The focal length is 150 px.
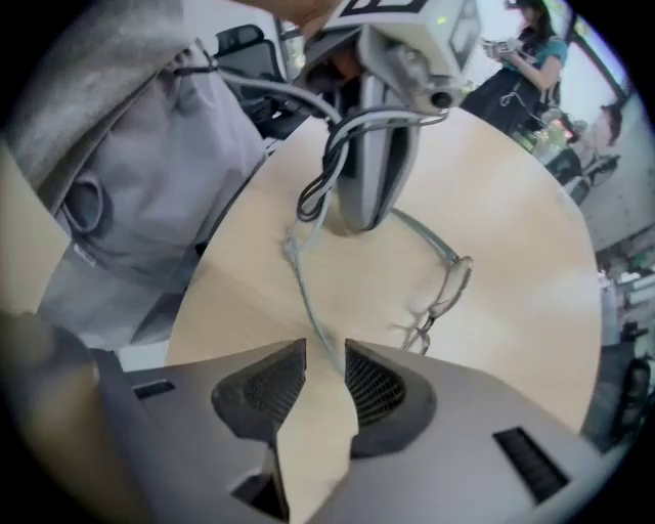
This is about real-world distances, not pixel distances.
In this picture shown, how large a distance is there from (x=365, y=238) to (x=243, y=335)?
180mm

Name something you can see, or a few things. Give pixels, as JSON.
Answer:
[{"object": "pale wood table", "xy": [513, 194]}]

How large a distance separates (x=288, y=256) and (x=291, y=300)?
50mm

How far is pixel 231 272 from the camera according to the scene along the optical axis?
0.565ft

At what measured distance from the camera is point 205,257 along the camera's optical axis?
6.93 inches

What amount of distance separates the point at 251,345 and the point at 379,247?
18.4 centimetres

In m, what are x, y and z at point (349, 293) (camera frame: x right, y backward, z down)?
(0.024, -0.161, 0.030)

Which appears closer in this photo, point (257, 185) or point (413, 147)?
point (413, 147)

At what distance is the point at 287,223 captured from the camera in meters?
0.183

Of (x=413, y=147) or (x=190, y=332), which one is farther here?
(x=190, y=332)

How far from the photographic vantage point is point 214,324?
158 millimetres

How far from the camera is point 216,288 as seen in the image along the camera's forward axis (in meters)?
0.167

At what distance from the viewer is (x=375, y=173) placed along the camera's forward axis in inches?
3.98

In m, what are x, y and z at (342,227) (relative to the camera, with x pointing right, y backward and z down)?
(0.019, -0.177, -0.043)

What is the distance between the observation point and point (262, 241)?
18.0cm

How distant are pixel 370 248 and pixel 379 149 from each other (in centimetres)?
10.2

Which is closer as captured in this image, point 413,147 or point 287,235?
point 413,147

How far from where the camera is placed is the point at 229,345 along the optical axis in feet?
0.503
